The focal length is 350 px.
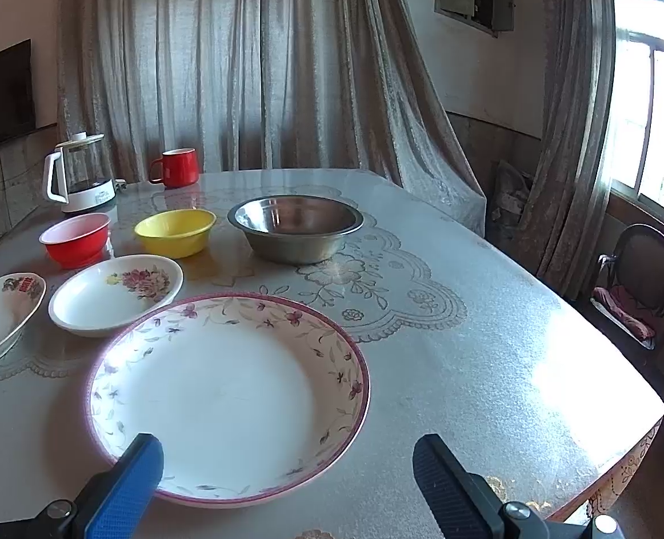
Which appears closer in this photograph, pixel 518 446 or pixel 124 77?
pixel 518 446

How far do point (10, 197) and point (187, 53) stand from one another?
1.395m

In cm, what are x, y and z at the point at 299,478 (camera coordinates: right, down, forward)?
(-1.5, 11.3, 16.6)

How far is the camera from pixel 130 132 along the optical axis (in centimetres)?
160.2

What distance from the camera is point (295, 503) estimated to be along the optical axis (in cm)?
17.1

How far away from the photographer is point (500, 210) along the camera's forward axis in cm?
250.8

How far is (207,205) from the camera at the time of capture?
0.642 metres

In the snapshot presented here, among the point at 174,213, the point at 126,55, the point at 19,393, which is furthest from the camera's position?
the point at 126,55

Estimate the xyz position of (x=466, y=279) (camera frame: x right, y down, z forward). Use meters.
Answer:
(0.184, 0.008, 0.460)

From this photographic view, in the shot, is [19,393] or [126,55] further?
[126,55]

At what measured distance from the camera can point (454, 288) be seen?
433 mm

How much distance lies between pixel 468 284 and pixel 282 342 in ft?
0.909

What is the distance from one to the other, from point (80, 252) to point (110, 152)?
167.4 centimetres

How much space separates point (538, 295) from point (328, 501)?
0.423 m

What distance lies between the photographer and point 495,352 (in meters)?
0.324

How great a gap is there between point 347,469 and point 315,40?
1.998 m

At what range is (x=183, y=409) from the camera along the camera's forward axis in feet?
0.713

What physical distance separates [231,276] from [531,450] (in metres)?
0.359

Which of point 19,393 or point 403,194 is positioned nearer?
point 19,393

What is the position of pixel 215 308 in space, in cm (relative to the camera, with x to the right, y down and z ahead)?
(-10.7, 3.4, 30.8)

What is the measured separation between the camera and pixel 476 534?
2.32 inches

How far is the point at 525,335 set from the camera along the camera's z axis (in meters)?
0.357

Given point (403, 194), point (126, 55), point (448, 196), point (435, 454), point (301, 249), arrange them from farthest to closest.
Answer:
point (448, 196) → point (126, 55) → point (403, 194) → point (301, 249) → point (435, 454)
